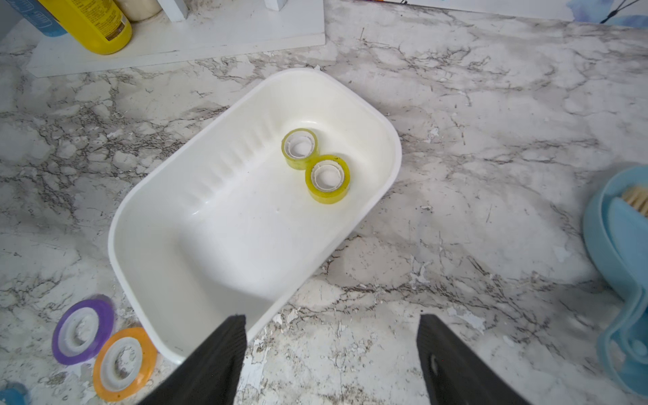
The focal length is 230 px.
Query: Where does the purple tape roll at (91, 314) sit laterally compared with the fingertips? (in inches)
Result: The off-center distance of the purple tape roll from the gripper centerline is 9.5 inches left.
Query: How far forward is the purple tape roll, measured from the fingertips along where the gripper points? (in inches)
Result: Counting only the direction the gripper points, the purple tape roll is ahead of the jaw tips by 3.7 inches.
